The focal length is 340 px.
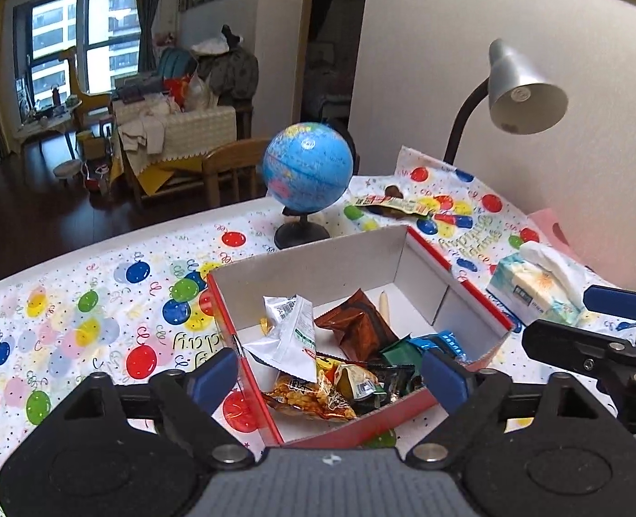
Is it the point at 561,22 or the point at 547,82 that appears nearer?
the point at 547,82

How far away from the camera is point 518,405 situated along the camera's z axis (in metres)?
0.078

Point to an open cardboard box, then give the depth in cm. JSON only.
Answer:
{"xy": [316, 266], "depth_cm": 42.9}

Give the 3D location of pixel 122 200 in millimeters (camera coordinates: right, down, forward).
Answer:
(-1347, -406, 2057)

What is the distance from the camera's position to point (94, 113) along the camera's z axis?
134.43 inches

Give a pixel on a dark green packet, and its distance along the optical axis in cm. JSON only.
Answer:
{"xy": [398, 354], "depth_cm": 38.6}

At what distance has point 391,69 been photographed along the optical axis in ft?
3.265

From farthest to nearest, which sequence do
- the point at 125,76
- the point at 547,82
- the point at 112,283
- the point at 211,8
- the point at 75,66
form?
1. the point at 125,76
2. the point at 75,66
3. the point at 211,8
4. the point at 112,283
5. the point at 547,82

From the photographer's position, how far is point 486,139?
0.796 metres

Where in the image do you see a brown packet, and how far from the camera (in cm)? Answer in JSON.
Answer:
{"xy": [357, 325], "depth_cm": 38.8}

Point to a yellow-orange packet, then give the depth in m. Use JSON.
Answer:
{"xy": [307, 395], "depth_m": 0.299}

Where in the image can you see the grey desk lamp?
(524, 92)

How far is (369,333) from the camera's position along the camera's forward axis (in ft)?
1.253

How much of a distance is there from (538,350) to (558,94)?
48.6cm

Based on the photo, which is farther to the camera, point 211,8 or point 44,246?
point 211,8

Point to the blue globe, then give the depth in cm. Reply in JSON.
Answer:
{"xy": [308, 165], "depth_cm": 45.3}

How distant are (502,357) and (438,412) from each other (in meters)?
0.141

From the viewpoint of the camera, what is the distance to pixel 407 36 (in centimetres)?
88.6

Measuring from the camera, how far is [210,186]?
2.945 feet

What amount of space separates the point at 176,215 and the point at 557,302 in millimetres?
1935

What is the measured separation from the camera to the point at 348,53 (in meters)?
4.003

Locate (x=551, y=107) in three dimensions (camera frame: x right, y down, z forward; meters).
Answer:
(0.382, -0.255, 0.427)

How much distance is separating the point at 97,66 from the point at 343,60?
335.6 centimetres
